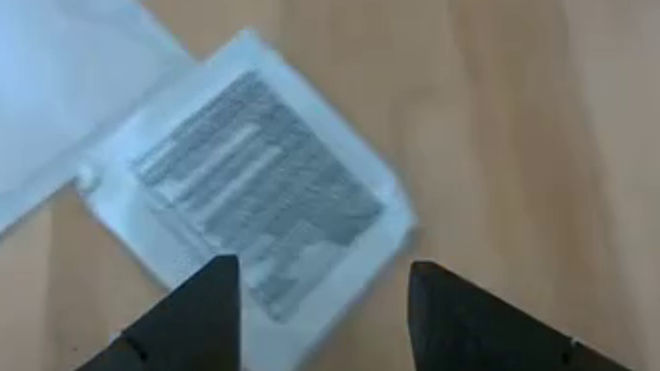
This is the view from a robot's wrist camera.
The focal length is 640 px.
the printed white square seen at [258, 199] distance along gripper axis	2.2 centimetres
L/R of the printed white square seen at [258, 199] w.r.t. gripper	Left
